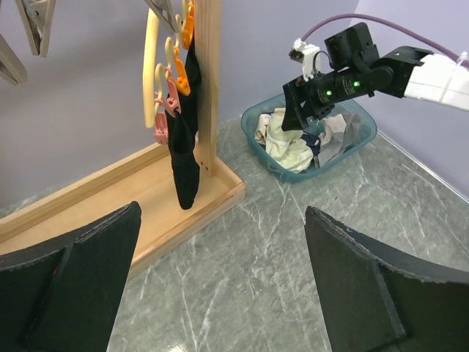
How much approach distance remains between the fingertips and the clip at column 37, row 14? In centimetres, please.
12.9
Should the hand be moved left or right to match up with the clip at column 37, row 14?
left
